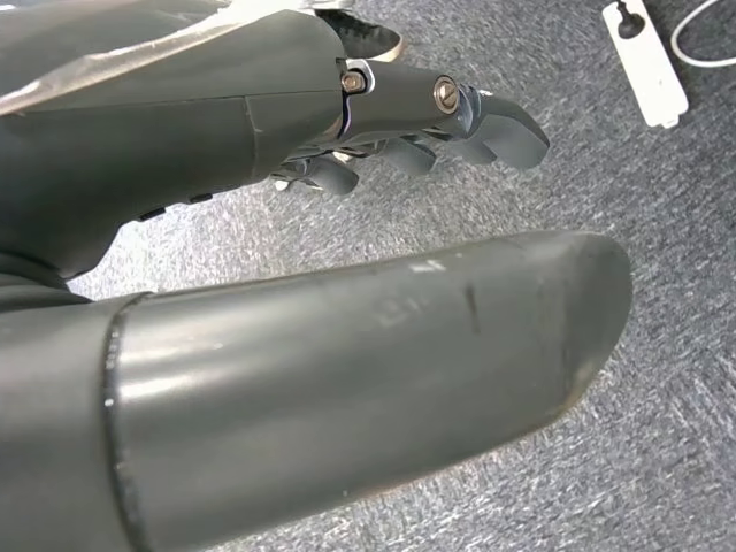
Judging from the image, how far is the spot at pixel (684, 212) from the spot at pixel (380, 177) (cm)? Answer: 46.1 cm.
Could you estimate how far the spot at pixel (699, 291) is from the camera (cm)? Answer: 50.0 cm.
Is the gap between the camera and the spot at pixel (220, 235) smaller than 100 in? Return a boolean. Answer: True
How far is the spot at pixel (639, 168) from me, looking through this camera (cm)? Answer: 57.9 cm.
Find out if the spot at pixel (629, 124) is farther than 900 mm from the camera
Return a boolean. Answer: False
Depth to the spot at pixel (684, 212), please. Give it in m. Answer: 0.533 m.
